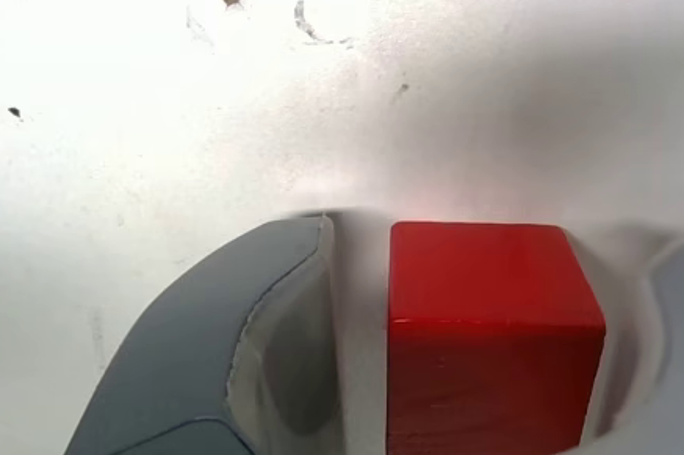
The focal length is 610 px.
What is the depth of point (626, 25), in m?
0.12
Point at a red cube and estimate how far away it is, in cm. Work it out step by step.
Pixel: (495, 315)
Edges: (389, 342), (602, 346)
Apparent size = √((602 - 389)² + (346 - 342)²) = 213 px
True size ≈ 3.9 cm
Distance = focal length · true size / apparent size = 610 · 3.9 / 213 = 11.2 cm
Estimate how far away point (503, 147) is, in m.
0.14
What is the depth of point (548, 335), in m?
0.11
